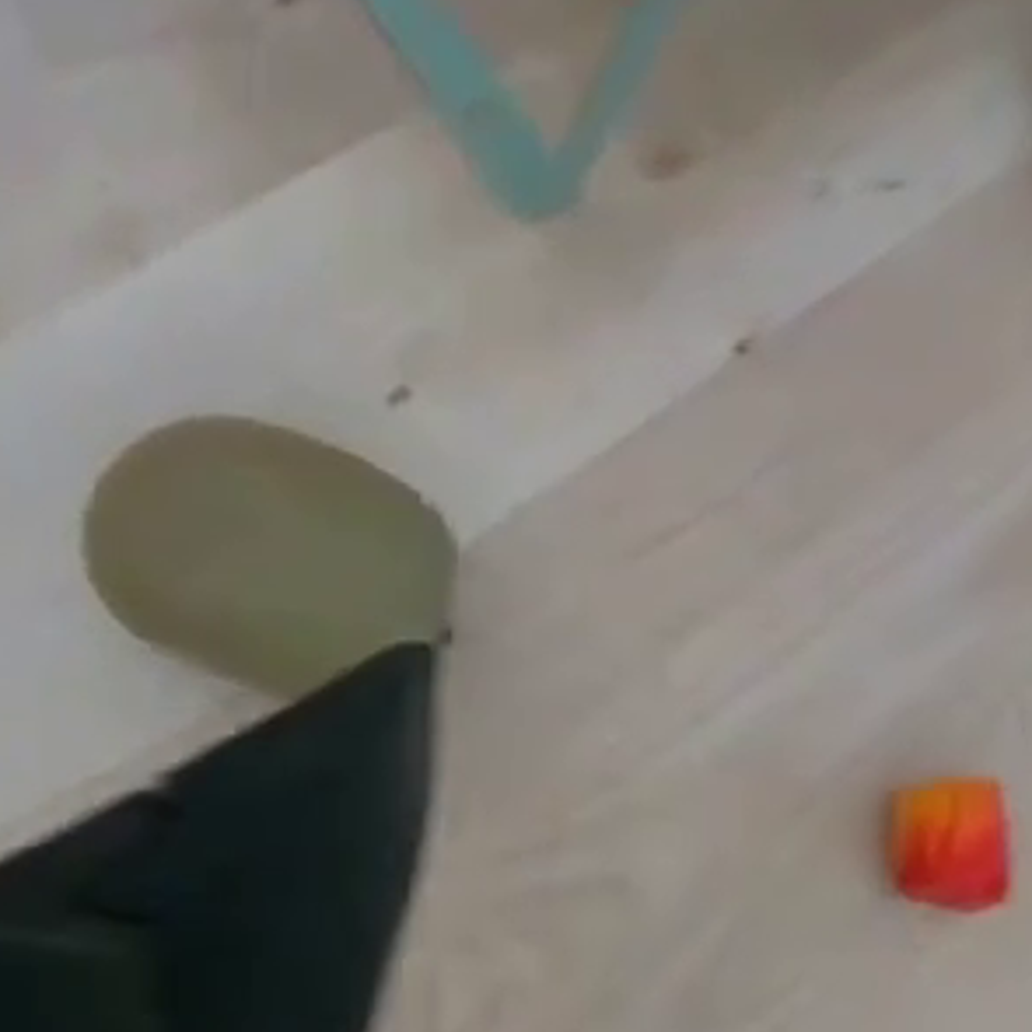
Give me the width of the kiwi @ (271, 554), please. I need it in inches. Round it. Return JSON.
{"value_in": 2}
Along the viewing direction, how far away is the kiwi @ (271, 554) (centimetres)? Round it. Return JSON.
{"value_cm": 20}
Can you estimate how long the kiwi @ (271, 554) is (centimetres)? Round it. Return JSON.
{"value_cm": 7}
